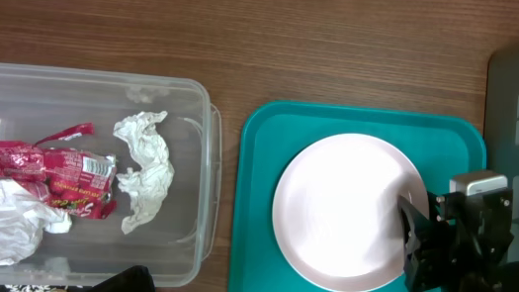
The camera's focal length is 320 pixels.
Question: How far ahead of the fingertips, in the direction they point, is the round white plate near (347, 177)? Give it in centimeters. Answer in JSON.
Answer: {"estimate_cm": 27.9}

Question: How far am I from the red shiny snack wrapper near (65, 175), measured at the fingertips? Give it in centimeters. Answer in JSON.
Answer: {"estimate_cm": 36.8}

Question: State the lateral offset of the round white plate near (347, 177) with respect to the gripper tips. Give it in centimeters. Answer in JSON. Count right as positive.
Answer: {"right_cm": 4.9}

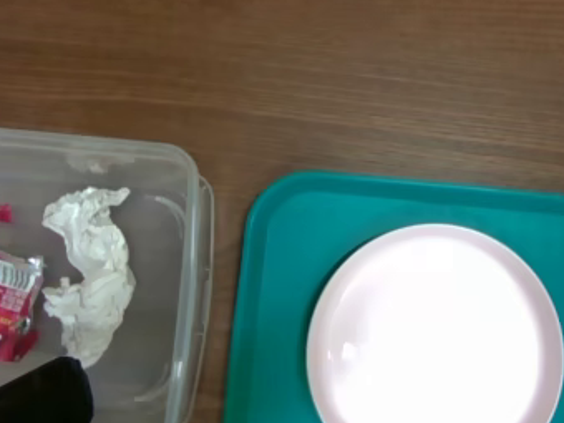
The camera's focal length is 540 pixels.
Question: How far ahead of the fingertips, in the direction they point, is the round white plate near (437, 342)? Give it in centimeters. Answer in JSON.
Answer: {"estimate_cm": 24.2}

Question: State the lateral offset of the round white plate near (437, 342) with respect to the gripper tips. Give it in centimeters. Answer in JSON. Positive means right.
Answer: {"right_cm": 6.6}

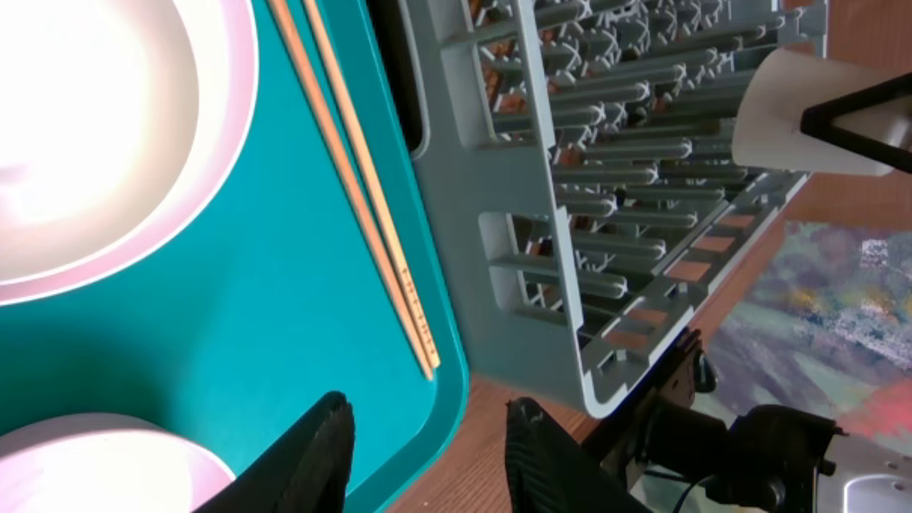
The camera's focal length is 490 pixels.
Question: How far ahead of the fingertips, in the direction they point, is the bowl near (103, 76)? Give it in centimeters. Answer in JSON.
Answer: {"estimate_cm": 12.2}

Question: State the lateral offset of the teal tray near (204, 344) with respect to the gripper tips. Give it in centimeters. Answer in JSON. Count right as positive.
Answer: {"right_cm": -10.4}

